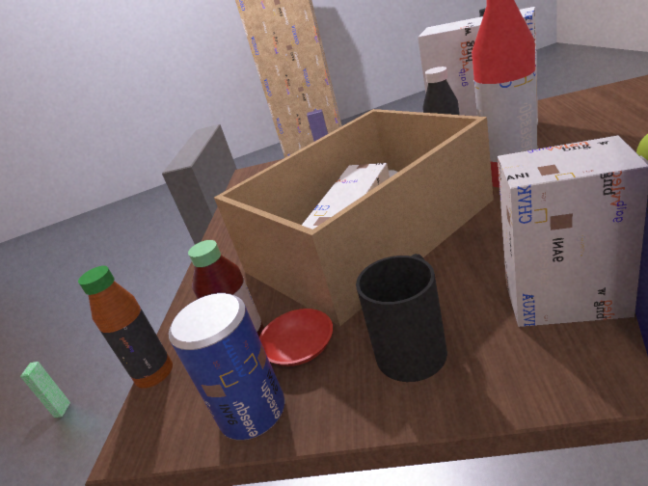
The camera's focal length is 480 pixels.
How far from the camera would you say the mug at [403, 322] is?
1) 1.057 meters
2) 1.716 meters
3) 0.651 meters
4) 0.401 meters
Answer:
4) 0.401 meters
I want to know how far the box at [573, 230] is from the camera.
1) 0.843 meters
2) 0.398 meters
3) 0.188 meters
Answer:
2) 0.398 meters
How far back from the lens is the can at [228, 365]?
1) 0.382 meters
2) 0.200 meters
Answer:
1) 0.382 meters
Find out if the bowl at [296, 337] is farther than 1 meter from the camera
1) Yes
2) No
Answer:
2) No
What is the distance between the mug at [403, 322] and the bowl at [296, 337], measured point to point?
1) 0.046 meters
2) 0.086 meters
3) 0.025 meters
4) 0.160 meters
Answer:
4) 0.160 meters
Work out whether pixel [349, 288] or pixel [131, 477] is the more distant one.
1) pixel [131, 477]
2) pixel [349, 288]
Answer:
2) pixel [349, 288]
